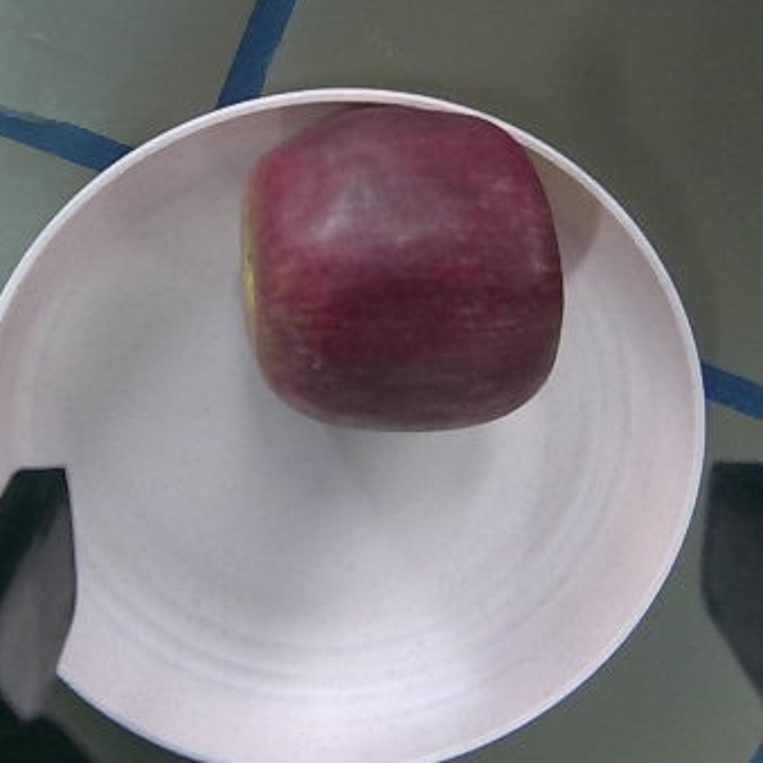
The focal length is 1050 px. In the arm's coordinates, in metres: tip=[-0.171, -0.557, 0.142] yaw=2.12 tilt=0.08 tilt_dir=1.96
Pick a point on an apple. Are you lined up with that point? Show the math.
Apple: pixel (404, 271)
Where the gripper would land: (346, 358)
Error right in the picture: about 0.011 m
Error up in the picture: about 0.019 m
Picture right, in the arm's axes = (cos(yaw), sin(yaw)) = (cos(2.12), sin(2.12)) = (-0.522, 0.853)
Picture up, in the arm's axes = (-sin(yaw), cos(yaw)) = (-0.853, -0.522)
Move = error right * picture right + error up * picture up = 0.011 * (-0.522, 0.853) + 0.019 * (-0.853, -0.522) = (-0.022, -0.001) m
Target = tip + move = (-0.171, -0.557) + (-0.022, -0.001) = (-0.193, -0.558) m
Distance to move = sqrt((-0.022)^2 + (-0.001)^2) = 0.022 m
Lined up (within 0.02 m)? 0.022 >= 0.02, so no
